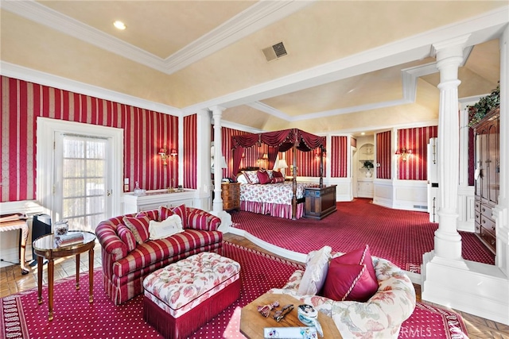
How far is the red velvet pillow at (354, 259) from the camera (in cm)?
162.8
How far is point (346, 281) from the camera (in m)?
1.452
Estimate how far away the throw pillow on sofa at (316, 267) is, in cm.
166.2
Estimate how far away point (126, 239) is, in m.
2.588
